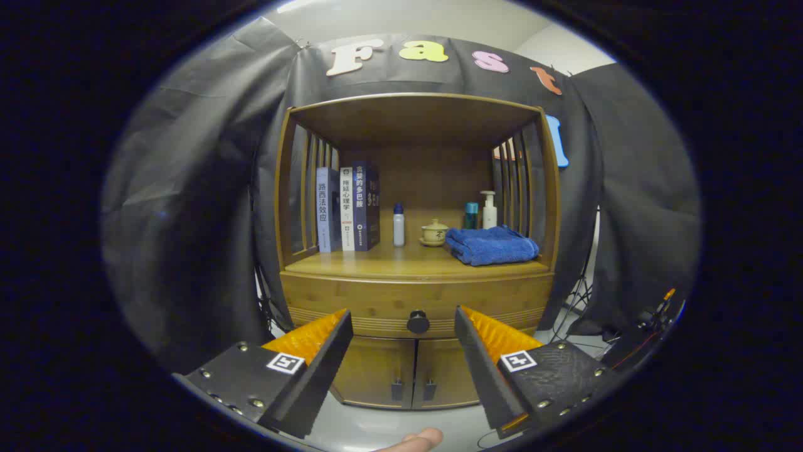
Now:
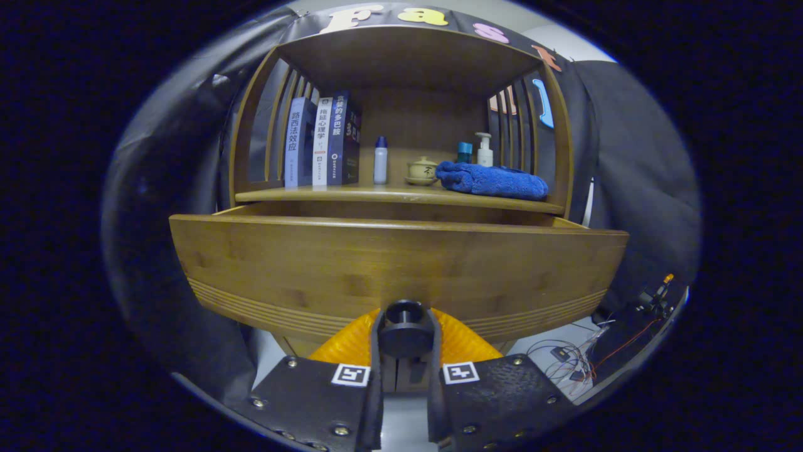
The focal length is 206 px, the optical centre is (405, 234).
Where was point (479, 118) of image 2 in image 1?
[485, 169]
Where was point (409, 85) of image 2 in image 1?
[418, 145]
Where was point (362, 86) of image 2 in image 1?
[376, 146]
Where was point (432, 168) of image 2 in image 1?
[442, 232]
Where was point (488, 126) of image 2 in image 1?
[492, 177]
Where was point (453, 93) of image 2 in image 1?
[458, 149]
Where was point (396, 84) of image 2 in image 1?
[406, 145]
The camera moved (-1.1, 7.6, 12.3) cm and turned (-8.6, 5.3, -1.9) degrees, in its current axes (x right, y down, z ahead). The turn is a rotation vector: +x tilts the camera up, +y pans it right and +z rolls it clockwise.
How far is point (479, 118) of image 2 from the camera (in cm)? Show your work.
Same point in image 1: (485, 169)
Lens distortion: too large to triangulate
Depth ≈ 52.4 cm
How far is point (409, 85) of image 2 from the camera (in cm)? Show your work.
Same point in image 1: (418, 145)
Lens distortion: too large to triangulate
Depth ≈ 46.6 cm
